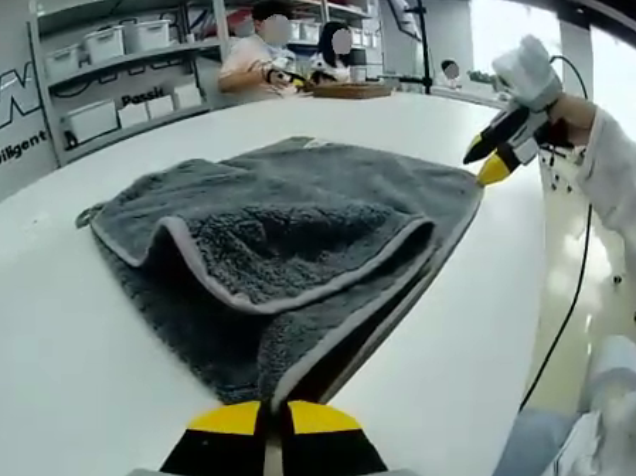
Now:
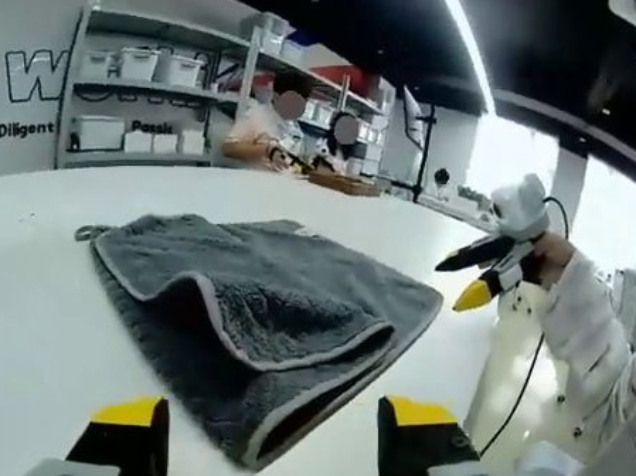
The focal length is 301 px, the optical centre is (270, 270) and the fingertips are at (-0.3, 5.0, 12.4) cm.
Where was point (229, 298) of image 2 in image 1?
[208, 234]
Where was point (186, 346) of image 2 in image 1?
[184, 305]
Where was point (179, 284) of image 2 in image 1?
[158, 235]
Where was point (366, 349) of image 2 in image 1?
[405, 256]
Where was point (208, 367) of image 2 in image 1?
[213, 324]
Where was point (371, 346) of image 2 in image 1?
[411, 251]
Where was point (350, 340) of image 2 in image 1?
[384, 248]
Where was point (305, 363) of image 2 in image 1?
[331, 289]
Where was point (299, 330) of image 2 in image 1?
[317, 250]
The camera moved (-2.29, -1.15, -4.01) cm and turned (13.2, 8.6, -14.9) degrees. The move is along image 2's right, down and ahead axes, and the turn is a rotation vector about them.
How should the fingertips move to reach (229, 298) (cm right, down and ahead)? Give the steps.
In image 1: (208, 234)
Lens distortion: small
With the camera's turn undone = (208, 234) rotated by (-13.2, -8.6, 14.9) degrees = (163, 282)
Parallax in x = 163 − 229 = -66 px
Pixels from centre = 163 − 270 = -107 px
Depth = (focal length × move right − pixels from centre × move ahead) ÷ parallax = (301 × (-2.29) − (-107) × (-4.01)) ÷ (-66) = (-689.29 − 429.07) ÷ (-66) = -1118.36 ÷ (-66) = 16.9 cm
Right of the camera = (x − centre x) × depth ÷ focal length = (229 − 270) × 16.9 ÷ 301 = -2.3 cm
Down from the camera = (y − centre y) × depth ÷ focal length = (298 − 270) × 16.9 ÷ 301 = 1.6 cm
From the fingertips = (right, down, depth) − fingertips = (-2.3, 1.6, 16.9) − (-0.3, 5.0, 12.4) = (-2.0, -3.4, 4.5) cm
Between the fingers? no
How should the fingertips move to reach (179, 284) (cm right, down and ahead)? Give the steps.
In image 1: (158, 235)
Lens distortion: small
With the camera's turn undone = (158, 235) rotated by (-13.2, -8.6, 14.9) degrees = (110, 269)
Parallax in x = 110 − 179 = -69 px
Pixels from centre = 110 − 270 = -160 px
Depth = (focal length × move right − pixels from centre × move ahead) ÷ parallax = (301 × (-2.29) − (-160) × (-4.01)) ÷ (-69) = (-689.29 − 641.6) ÷ (-69) = -1330.89 ÷ (-69) = 19.3 cm
Right of the camera ≈ -6.1 cm
Down from the camera ≈ 0.9 cm
From the fingertips = (right, down, depth) − fingertips = (-6.1, 0.9, 19.3) − (-0.3, 5.0, 12.4) = (-5.8, -4.1, 6.9) cm
Between the fingers? no
